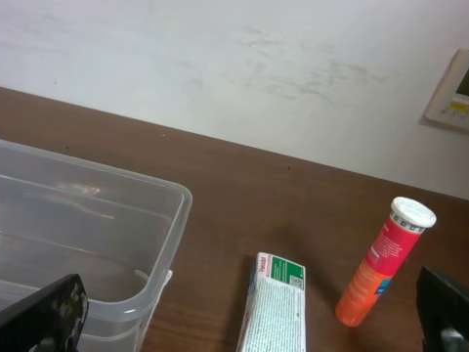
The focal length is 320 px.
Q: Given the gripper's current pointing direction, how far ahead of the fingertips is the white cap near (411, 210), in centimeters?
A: 14.6
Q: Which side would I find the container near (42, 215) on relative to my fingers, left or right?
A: left
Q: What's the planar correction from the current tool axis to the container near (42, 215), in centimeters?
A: left 18.2 / down 8.4
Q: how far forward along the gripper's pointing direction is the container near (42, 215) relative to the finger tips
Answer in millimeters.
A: 176
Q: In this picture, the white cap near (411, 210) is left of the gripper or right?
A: right
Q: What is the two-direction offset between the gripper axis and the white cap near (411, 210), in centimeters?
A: right 13.7 / down 5.9
